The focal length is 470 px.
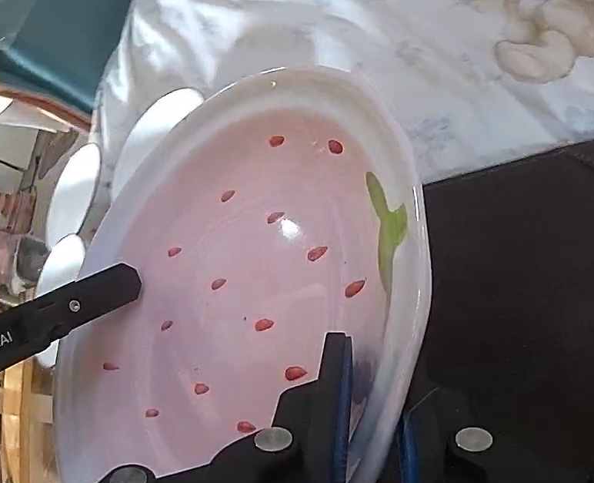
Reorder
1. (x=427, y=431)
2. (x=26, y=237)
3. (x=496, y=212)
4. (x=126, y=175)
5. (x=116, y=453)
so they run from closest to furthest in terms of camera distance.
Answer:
(x=427, y=431) < (x=116, y=453) < (x=496, y=212) < (x=126, y=175) < (x=26, y=237)

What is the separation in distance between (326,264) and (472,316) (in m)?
0.093

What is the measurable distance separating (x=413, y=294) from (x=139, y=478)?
6.7 centimetres

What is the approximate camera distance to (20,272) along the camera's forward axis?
4.962ft

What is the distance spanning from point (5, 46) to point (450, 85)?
0.504 metres

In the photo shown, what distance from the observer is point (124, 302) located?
0.678ft

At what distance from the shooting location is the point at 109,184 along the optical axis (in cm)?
40.5

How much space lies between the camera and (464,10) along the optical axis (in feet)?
0.864

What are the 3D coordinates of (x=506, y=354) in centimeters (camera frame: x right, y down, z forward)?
(9.2, 5.1, 19.2)

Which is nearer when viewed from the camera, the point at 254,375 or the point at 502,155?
the point at 254,375

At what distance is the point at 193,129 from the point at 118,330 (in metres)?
0.098

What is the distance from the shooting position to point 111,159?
19.06 inches

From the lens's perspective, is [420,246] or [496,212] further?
[496,212]

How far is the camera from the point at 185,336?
189 millimetres

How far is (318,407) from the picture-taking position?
9.1 cm

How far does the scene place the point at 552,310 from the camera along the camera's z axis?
185mm

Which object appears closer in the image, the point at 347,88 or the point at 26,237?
the point at 347,88

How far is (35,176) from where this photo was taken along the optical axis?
229.6 cm

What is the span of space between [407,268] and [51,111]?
56.7cm

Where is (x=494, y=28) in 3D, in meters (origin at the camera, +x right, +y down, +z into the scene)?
(0.115, -0.128, 0.245)

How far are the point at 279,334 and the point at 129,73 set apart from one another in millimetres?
463

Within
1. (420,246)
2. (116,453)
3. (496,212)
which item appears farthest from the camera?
(496,212)

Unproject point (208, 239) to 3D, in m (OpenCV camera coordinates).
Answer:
(-0.038, -0.001, 0.199)
